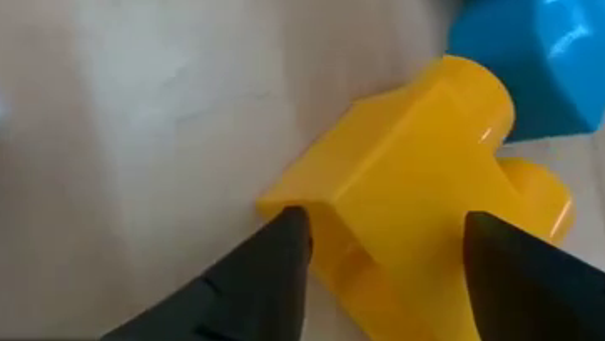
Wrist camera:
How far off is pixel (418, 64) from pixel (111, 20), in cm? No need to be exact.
around 8cm
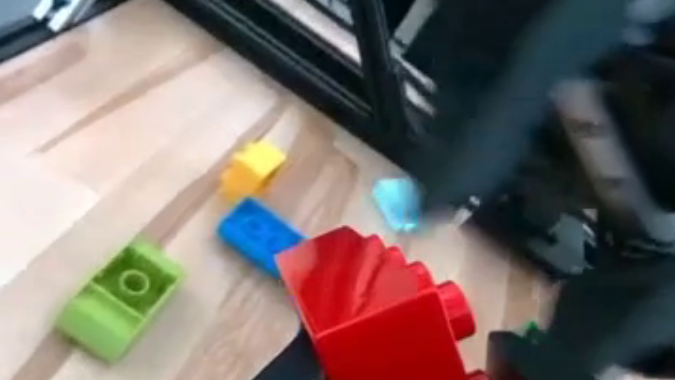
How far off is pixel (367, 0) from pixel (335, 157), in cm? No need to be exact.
around 12cm
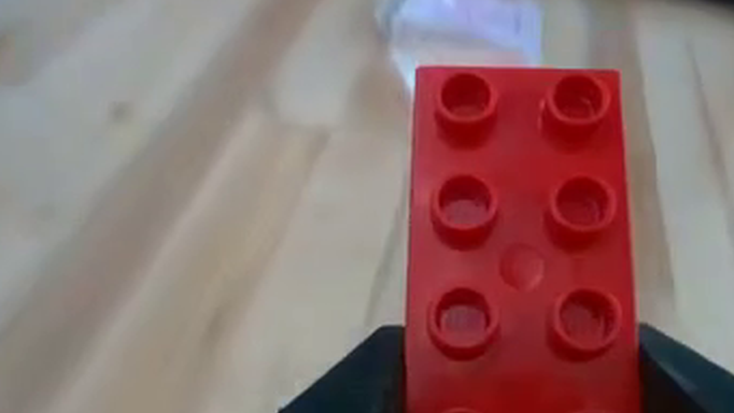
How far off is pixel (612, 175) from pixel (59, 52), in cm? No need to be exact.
around 37cm
